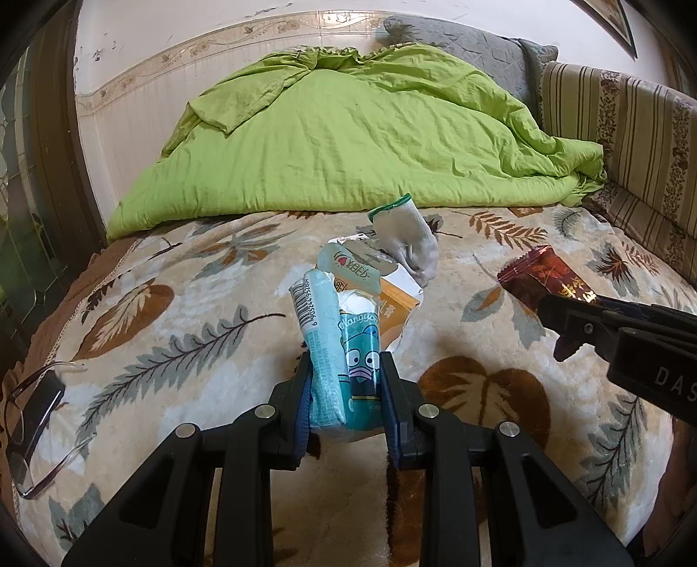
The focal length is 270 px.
1. hey which is further back, the soft teal tissue pack at (347, 343) or the crumpled lime-green quilt at (349, 131)
crumpled lime-green quilt
2. From the viewpoint of this shot, is the point at (429, 69) under 30 centimetres away? Write 1 for yes and 0 for no.
0
3. which one closer to camera, the point at (411, 398) or the point at (327, 277)?
point at (411, 398)
4. Give me the depth of the point at (536, 126). Measure in centimeters. Digits only.
50.2
5. Of the two, the point at (423, 129) and the point at (557, 378), which is closest to the camera?
point at (557, 378)
6. depth of the point at (486, 196)
Measure in centimeters. Digits only.
44.9
